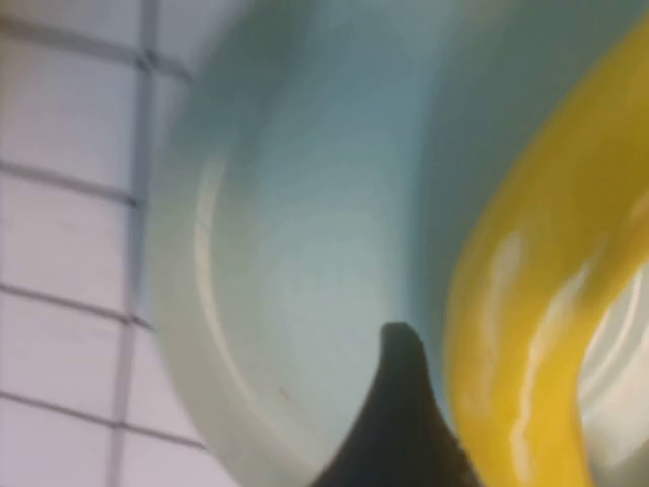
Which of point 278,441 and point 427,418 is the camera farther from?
point 278,441
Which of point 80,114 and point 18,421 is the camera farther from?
point 18,421
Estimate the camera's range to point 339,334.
19.5 centimeters
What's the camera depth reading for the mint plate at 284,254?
18.7 centimeters
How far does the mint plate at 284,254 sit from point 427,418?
11.1 centimeters
